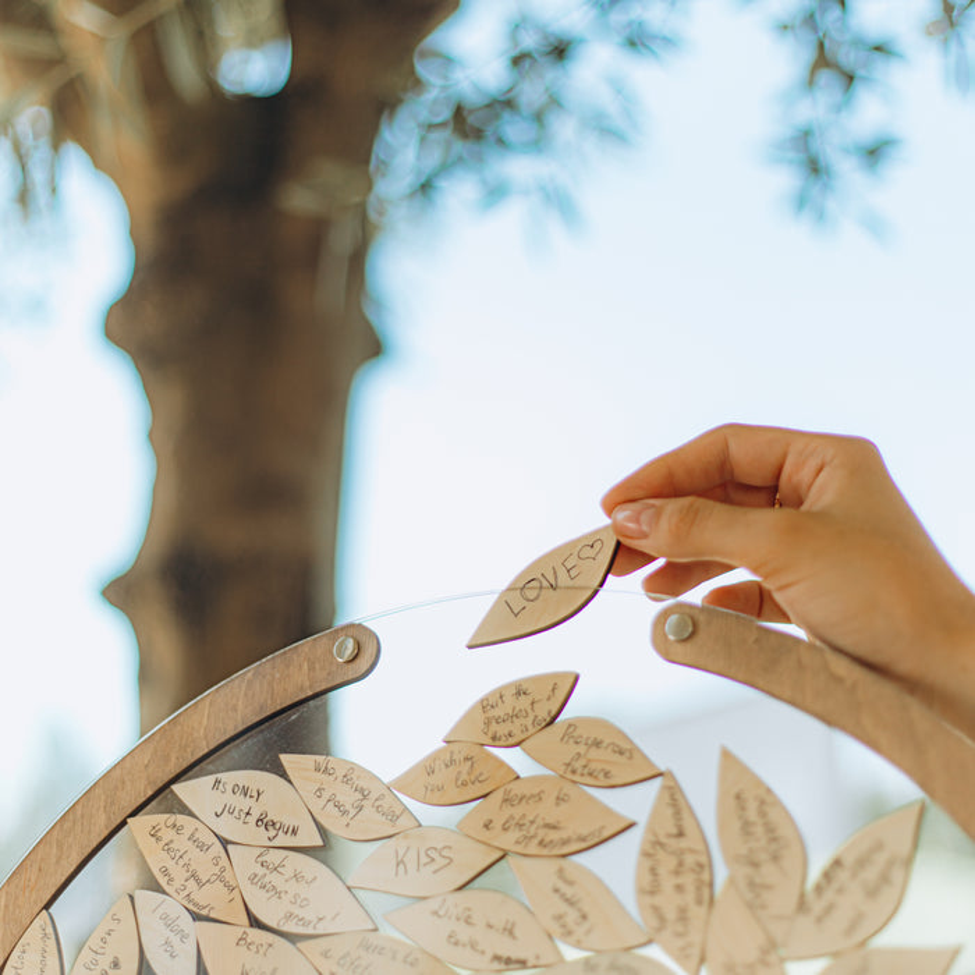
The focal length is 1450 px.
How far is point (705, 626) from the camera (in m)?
0.599
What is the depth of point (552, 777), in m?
0.608
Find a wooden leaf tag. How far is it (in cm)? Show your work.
Position in the image: (759, 847)
Opposite edges: (729, 751), (784, 940)
Size in the image = √((784 − 729)² + (940 − 751)²) = 197 px
Actual size ≈ 7.6 cm
Distance from the camera = focal length × actual size / size in the image = 1450 × 7.6 / 197 = 55.9 cm
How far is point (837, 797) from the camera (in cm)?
55.8
